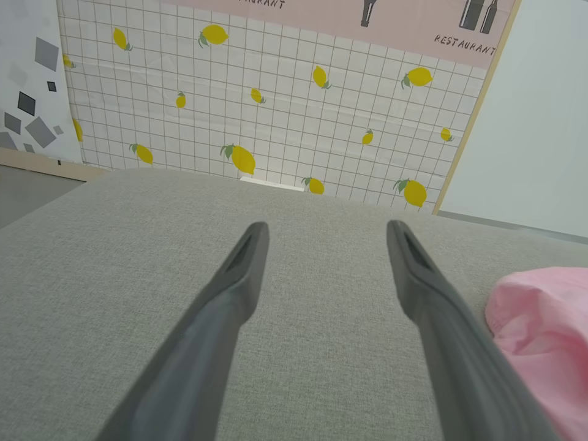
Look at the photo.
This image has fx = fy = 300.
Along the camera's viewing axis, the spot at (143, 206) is sixteen inches out.
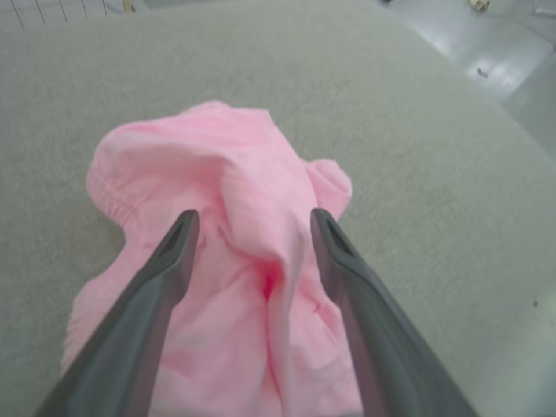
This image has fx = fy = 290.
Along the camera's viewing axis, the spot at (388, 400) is two inches out.
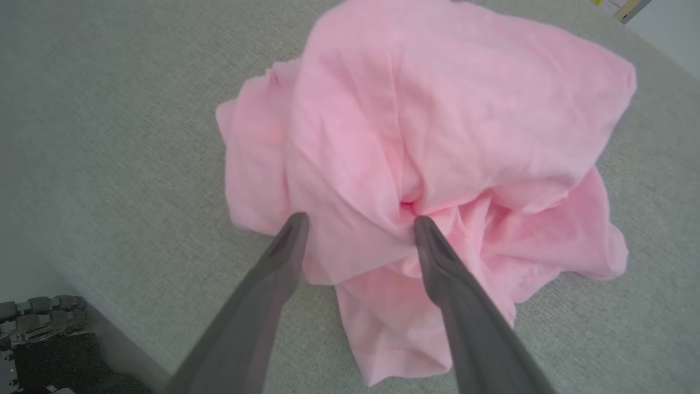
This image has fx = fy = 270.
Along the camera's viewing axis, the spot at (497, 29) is five inches out.
